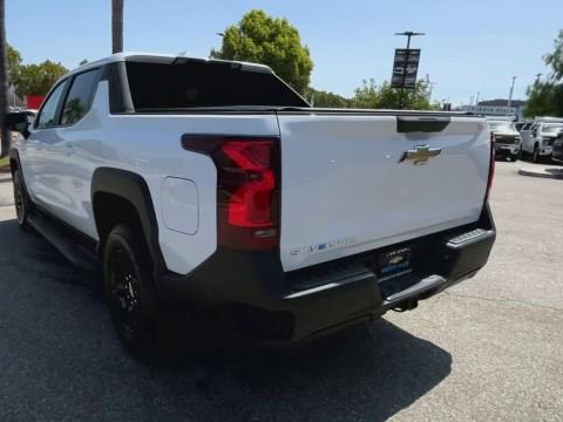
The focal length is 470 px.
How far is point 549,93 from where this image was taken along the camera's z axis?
39.1 meters

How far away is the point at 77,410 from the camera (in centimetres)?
244

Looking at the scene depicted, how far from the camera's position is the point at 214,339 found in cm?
238

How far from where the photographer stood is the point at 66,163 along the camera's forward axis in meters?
3.83

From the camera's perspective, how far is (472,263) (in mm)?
3041

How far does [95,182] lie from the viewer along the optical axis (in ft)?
10.1

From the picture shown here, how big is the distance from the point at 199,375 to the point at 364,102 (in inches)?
1674

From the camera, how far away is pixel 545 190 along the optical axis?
11243 mm

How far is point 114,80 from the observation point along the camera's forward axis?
3.34 meters

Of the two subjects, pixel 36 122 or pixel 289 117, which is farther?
pixel 36 122

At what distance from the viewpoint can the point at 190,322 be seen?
2.46 m

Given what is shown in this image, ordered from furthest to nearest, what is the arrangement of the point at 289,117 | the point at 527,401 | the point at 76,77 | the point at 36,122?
the point at 36,122, the point at 76,77, the point at 527,401, the point at 289,117

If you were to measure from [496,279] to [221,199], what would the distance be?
3.69 m

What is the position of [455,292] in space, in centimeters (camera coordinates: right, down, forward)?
(157, 74, 441)

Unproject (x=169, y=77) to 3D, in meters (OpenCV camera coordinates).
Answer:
(-0.95, -1.13, 3.96)

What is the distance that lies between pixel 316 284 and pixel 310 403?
846mm

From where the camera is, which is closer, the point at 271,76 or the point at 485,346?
the point at 485,346

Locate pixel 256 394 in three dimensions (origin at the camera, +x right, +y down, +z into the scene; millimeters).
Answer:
(-144, 1034, 2670)

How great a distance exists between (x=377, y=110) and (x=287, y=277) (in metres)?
1.06

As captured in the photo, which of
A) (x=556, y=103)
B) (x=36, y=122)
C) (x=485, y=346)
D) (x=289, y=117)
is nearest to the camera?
(x=289, y=117)

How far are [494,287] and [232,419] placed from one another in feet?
10.2

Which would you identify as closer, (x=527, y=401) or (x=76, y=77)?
(x=527, y=401)

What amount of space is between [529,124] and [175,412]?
1019 inches
